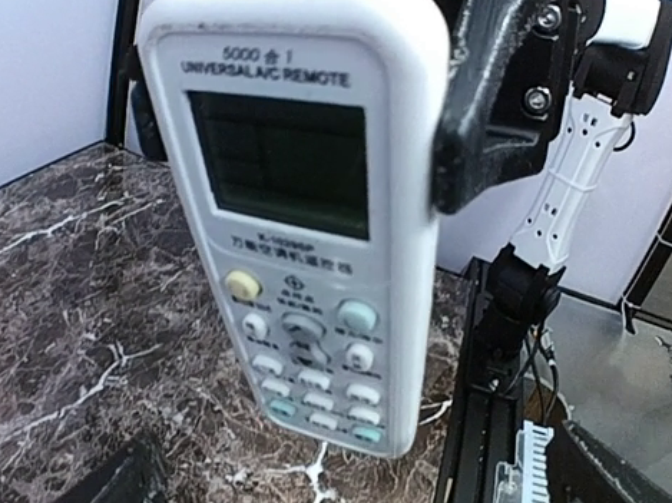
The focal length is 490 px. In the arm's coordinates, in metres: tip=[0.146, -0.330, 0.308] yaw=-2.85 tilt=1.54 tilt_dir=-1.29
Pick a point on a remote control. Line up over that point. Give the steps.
Remote control: at (295, 211)
Where the gripper would land: (359, 458)
Offset right in the picture ≈ -0.023 m
Offset up in the picture ≈ 0.012 m
Picture right, in the arm's axes = (cos(yaw), sin(yaw)) = (cos(-2.85), sin(-2.85)) = (-0.958, -0.287)
Picture up, in the arm's axes = (-sin(yaw), cos(yaw)) = (0.287, -0.958)
Move = offset right × picture right + offset up × picture up = -0.023 × (-0.958, -0.287) + 0.012 × (0.287, -0.958) = (0.025, -0.005) m
Target = tip + move = (0.146, -0.330) + (0.025, -0.005) = (0.171, -0.335) m
Distance to move = √(0.025² + (-0.005)²) = 0.025 m
Lined up to begin with (within 0.02 m)? 0.025 ≥ 0.02, so no
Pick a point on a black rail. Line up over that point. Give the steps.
Black rail: at (474, 426)
Where the gripper would land: (359, 458)
Offset right in the picture ≈ 0.209 m
Offset up in the picture ≈ 0.264 m
Picture right, in the arm's axes = (cos(yaw), sin(yaw)) = (cos(-2.85), sin(-2.85)) = (-0.958, -0.287)
Picture up, in the arm's axes = (-sin(yaw), cos(yaw)) = (0.287, -0.958)
Move = offset right × picture right + offset up × picture up = 0.209 × (-0.958, -0.287) + 0.264 × (0.287, -0.958) = (-0.124, -0.313) m
Target = tip + move = (0.146, -0.330) + (-0.124, -0.313) = (0.022, -0.643) m
Distance to move = √((-0.124)² + (-0.313)²) = 0.337 m
Lined up to begin with (within 0.02 m)? 0.337 ≥ 0.02, so no
